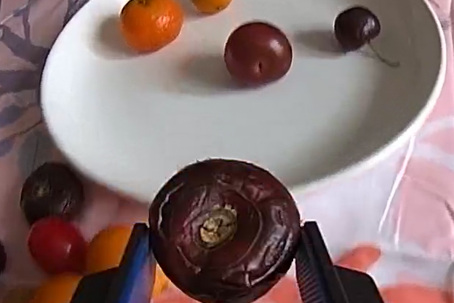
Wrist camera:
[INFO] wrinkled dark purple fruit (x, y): (225, 243)
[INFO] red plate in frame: no
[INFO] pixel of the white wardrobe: not in view
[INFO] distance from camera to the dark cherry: 26.8 cm
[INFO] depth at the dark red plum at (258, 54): 25.4 cm
